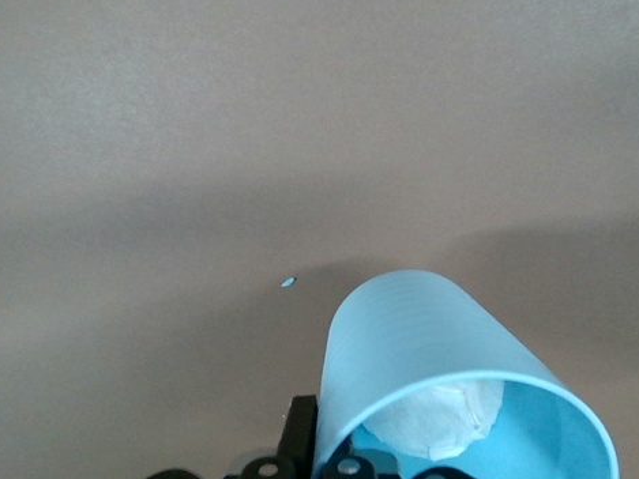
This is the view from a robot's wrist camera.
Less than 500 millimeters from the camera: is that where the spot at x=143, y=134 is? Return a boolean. true
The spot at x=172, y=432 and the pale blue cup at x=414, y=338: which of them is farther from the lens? The more distant is the spot at x=172, y=432.
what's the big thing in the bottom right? a light blue cup
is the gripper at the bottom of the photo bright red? no, the gripper is black.
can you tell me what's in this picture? a light blue cup with something white and crumpled inside is held by a black gripper above a plain greyish-brown surface, with a tiny blue speck nearby.
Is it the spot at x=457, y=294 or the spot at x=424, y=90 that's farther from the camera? The farther one is the spot at x=424, y=90.
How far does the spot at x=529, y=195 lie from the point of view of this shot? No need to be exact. Approximately 237 millimeters.
